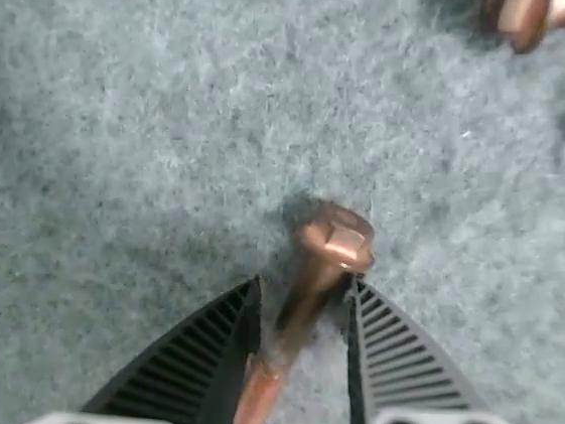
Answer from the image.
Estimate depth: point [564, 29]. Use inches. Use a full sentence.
In camera coordinates, point [564, 29] has a depth of 3.9 in.

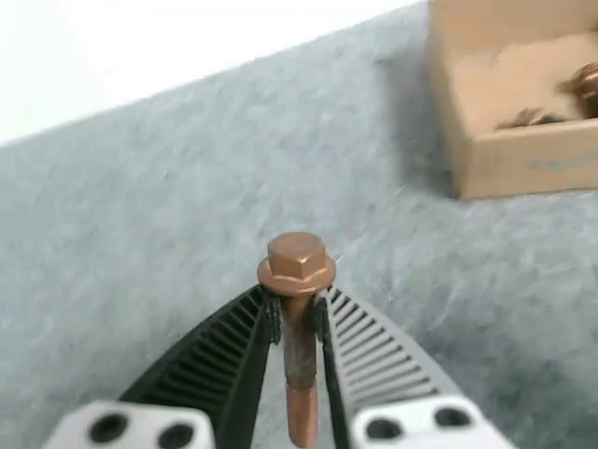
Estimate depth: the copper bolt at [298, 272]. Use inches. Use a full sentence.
In camera coordinates, the copper bolt at [298, 272] has a depth of 4.1 in.

